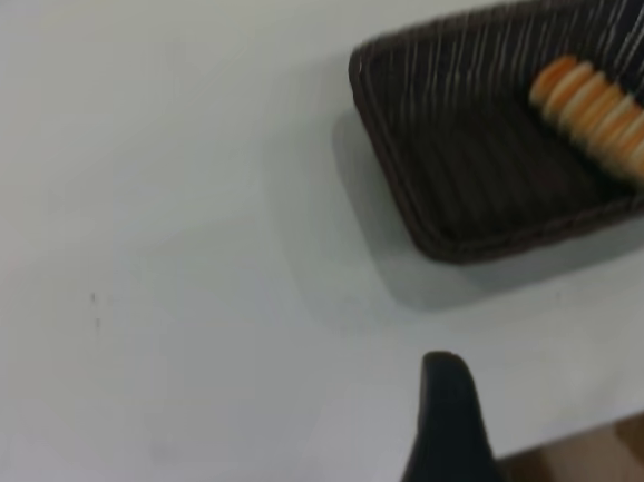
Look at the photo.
What's the range from the camera to the basket at (x=460, y=127)?
(a) 60.6 cm (b) 28.6 cm

(a)

The bread roll at (x=607, y=119) or the spot at pixel (x=167, y=43), which one's closer?
(a) the spot at pixel (x=167, y=43) (b) the bread roll at (x=607, y=119)

(b)

In three-dimensional space, how far apart are the basket at (x=460, y=127) and the bread roll at (x=607, y=119)?
(a) 12.0 cm (b) 18.3 cm

(a)

Find the real distance, not the image one, between the spot at pixel (x=304, y=160) and the spot at pixel (x=105, y=0).
(a) 52.3 cm (b) 73.5 cm (c) 26.5 cm (d) 37.2 cm

(c)

Which would the camera see as farther away: the spot at pixel (x=91, y=417) or the spot at pixel (x=105, y=0)?
(a) the spot at pixel (x=105, y=0) (b) the spot at pixel (x=91, y=417)

(a)

I want to know how far the spot at pixel (x=290, y=167) is from the camera.
(a) 106.3 cm (b) 34.0 cm (c) 60.1 cm

(c)

Camera distance of the spot at pixel (x=304, y=160)?
(a) 60.4 cm (b) 114.0 cm

(a)

how far away is the spot at pixel (x=238, y=149) from the camera in this shot
(a) 60.8 cm (b) 91.2 cm

(a)

